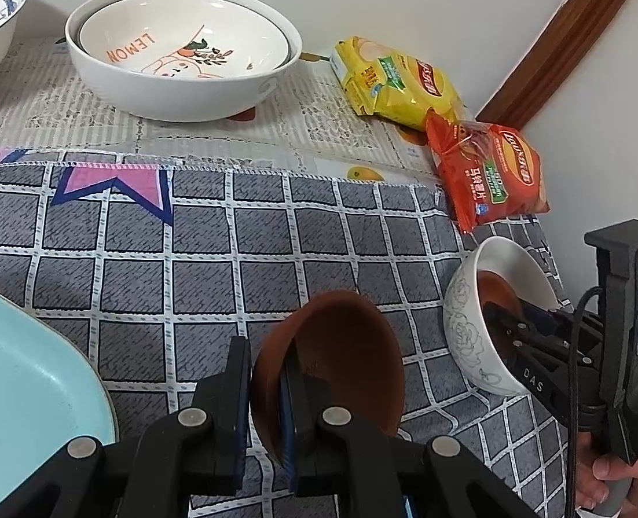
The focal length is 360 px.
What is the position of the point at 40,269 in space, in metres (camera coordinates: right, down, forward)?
(-0.159, 0.006, 0.160)

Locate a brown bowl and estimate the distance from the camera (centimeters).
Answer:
(336, 365), 13.5 centimeters

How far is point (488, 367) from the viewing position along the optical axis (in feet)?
0.676

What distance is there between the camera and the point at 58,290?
160mm

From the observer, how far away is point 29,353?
0.402ft

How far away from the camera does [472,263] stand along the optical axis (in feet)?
0.759

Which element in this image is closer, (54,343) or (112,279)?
(54,343)

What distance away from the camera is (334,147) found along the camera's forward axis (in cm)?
31.4

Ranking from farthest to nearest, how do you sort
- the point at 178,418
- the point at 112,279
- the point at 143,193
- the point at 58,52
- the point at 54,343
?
the point at 58,52 → the point at 143,193 → the point at 112,279 → the point at 54,343 → the point at 178,418

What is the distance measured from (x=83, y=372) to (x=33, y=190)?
0.128 meters

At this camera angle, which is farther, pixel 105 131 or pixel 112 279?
pixel 105 131

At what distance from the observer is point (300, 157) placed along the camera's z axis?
274mm

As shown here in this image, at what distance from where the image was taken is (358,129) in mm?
343

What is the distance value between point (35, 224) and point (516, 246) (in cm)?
35.2

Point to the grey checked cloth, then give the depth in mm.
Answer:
[162, 261], 198 mm

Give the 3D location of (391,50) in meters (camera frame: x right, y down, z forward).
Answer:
(0.091, -0.235, 0.350)

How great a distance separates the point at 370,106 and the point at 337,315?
261mm

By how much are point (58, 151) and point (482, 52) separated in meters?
0.573

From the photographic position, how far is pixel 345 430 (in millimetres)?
73
